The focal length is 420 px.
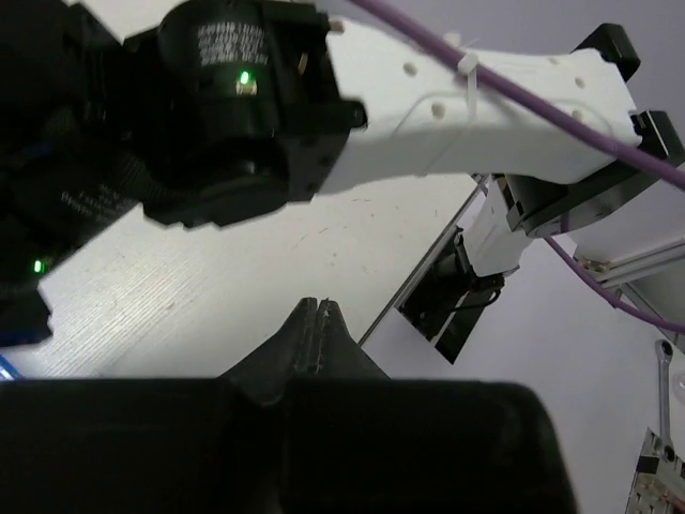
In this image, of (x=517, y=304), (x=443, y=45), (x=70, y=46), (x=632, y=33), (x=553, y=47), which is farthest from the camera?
(x=517, y=304)

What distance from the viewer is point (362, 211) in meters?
0.663

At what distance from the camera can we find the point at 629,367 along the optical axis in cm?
77.4

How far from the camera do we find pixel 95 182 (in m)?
0.159

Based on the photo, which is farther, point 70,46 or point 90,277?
point 90,277

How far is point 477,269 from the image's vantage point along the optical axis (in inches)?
20.66

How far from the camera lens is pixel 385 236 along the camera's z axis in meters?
0.664

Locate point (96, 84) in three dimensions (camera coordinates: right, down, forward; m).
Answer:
(-0.083, -0.062, 0.145)

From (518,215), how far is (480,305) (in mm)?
366

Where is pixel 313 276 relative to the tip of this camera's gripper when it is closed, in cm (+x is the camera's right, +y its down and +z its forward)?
(-2.5, 0.5, 44.3)

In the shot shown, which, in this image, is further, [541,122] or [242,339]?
[242,339]

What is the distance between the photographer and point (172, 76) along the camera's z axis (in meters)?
0.155

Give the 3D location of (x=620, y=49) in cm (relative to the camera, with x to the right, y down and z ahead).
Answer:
(16.3, -12.1, 23.7)

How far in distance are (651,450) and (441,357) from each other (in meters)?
0.447

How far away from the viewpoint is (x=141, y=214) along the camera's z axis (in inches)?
20.88

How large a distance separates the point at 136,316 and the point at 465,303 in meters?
0.457

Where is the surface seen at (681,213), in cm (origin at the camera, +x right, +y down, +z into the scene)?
(56.2, -7.7, 67.3)

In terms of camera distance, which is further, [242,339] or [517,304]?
[517,304]

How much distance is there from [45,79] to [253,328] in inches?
17.19

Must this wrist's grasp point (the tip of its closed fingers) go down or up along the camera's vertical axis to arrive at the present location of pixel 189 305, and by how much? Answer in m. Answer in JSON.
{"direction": "down", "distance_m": 0.038}

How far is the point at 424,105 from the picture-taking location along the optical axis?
18.1cm

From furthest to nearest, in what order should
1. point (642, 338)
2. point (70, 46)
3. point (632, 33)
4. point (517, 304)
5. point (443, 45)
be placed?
point (642, 338)
point (517, 304)
point (632, 33)
point (443, 45)
point (70, 46)

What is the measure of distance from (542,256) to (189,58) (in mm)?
773

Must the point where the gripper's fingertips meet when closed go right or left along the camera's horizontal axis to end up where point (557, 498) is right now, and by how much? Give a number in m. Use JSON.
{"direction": "right", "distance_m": 0.021}

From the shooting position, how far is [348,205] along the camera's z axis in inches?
25.87

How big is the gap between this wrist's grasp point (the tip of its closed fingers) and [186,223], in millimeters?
65
